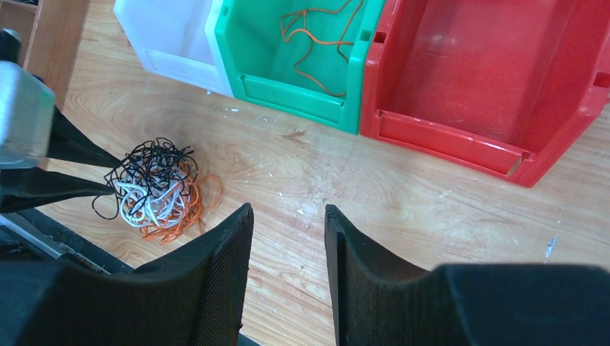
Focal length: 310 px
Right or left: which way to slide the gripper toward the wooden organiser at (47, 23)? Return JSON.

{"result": "left"}

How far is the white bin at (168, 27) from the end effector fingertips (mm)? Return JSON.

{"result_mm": 280}

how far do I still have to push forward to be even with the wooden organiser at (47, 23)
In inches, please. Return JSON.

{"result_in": 12.1}

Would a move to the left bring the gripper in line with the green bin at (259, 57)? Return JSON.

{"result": true}

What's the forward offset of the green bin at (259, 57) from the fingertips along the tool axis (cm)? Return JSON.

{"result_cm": 17.7}

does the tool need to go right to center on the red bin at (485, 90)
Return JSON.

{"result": true}

